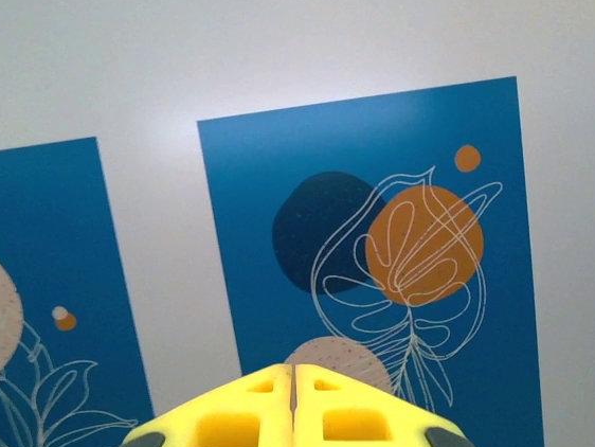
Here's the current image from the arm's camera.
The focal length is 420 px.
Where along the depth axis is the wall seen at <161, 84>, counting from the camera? 19.8 in
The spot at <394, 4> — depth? 20.6 in
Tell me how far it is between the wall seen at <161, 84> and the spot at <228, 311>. 11.7 in
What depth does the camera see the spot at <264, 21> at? 20.0 in
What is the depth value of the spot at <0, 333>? 20.1 in
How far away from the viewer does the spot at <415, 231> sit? 21.9 in
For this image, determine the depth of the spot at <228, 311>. 21.2 in
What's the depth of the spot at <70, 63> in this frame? 19.3 in
